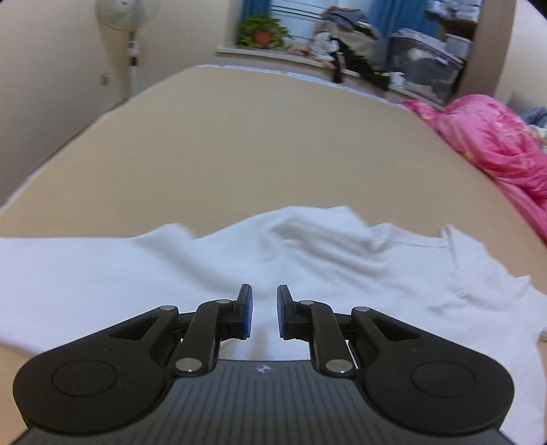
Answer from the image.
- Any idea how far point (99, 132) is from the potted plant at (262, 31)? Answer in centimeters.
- 185.9 cm
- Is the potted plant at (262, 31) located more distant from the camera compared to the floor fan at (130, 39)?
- yep
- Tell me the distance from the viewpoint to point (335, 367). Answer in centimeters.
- 5.9 cm
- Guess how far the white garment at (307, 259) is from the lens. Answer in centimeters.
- 24.6 cm
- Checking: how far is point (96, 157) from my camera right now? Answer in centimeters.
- 32.5 cm
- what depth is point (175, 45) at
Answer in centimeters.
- 140.1 cm
